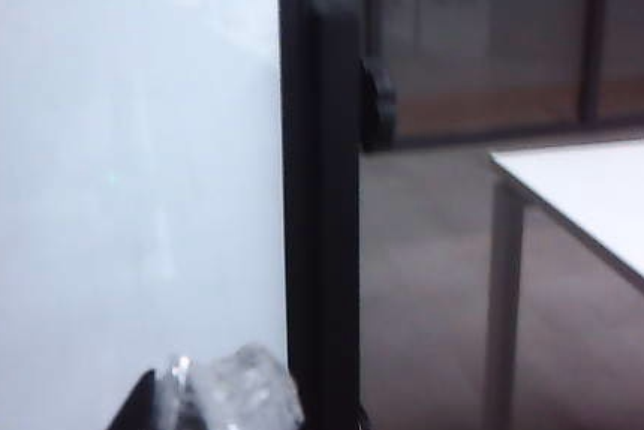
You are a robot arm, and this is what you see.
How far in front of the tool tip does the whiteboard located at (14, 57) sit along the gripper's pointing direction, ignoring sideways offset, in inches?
8.6 inches

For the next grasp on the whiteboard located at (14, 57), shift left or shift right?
left

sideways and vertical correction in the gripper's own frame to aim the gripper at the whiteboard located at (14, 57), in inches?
3.8 inches to the left, then 2.4 inches down

